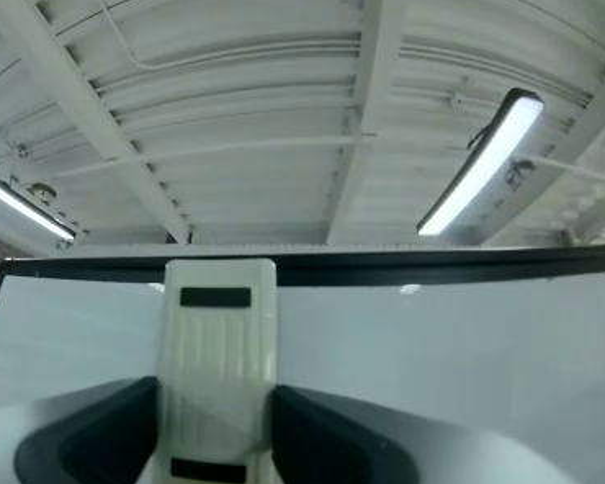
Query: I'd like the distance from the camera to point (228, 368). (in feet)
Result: 0.3
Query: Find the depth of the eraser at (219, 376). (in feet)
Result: 0.3
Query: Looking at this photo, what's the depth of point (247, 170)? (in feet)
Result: 6.0
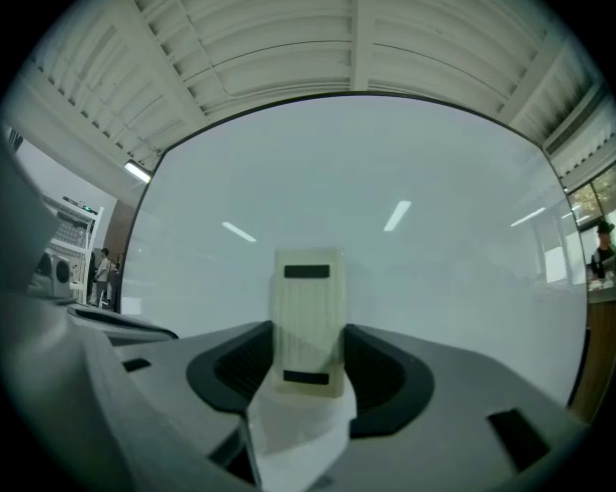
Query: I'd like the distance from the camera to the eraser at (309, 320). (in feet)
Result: 0.3
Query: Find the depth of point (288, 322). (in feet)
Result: 0.3
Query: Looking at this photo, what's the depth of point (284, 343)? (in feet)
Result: 0.3
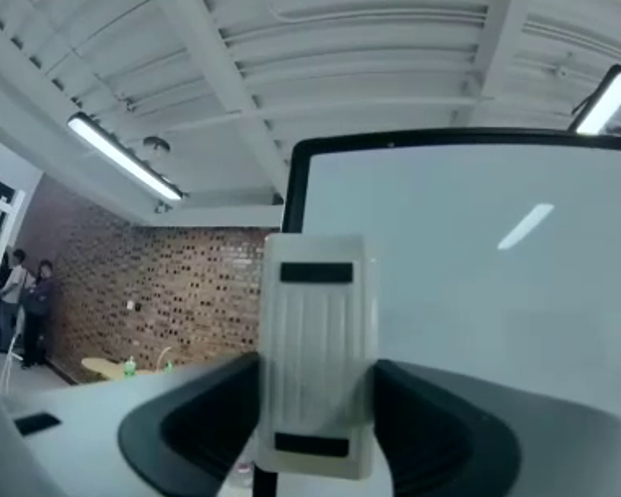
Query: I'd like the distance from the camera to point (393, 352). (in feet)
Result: 0.5
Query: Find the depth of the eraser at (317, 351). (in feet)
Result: 0.3
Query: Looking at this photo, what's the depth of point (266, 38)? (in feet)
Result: 3.6
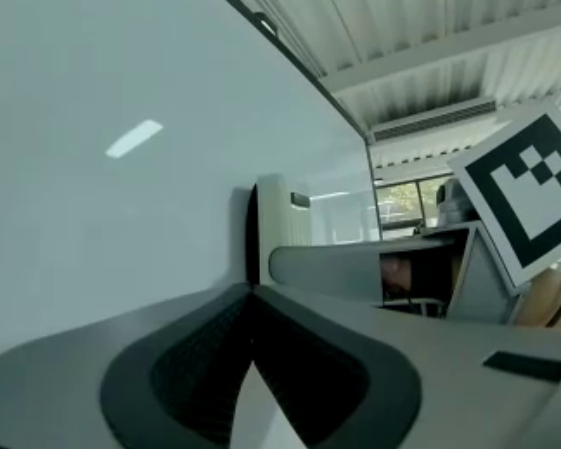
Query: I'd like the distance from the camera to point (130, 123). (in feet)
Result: 0.4
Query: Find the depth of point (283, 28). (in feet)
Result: 5.0
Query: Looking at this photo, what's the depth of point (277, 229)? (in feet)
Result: 0.7
